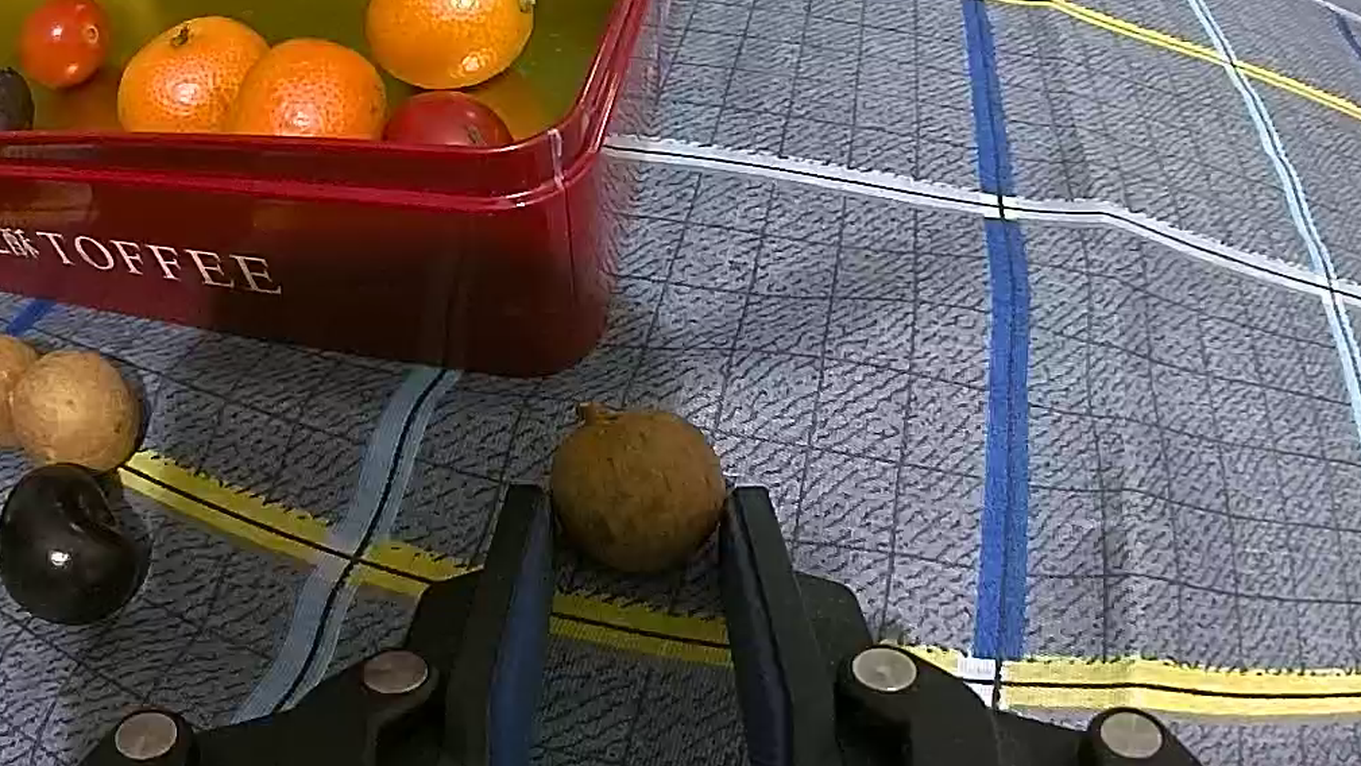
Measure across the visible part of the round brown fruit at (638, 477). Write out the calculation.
True size ≈ 2.4 cm
Edges: (630, 572), (644, 408)
Size in the image = √((644 − 630)² + (572 − 408)²) = 165 px
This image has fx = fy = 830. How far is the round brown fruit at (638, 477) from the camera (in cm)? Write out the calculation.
Distance from the camera = focal length × true size ÷ size in the image = 830 × 2.4 ÷ 165 = 12.1 cm
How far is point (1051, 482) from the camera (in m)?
0.13
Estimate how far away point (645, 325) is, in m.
0.15
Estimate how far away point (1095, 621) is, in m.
0.12
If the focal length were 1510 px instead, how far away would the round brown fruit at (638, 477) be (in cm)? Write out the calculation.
Distance from the camera = focal length × true size ÷ size in the image = 1510 × 2.4 ÷ 165 = 22.0 cm
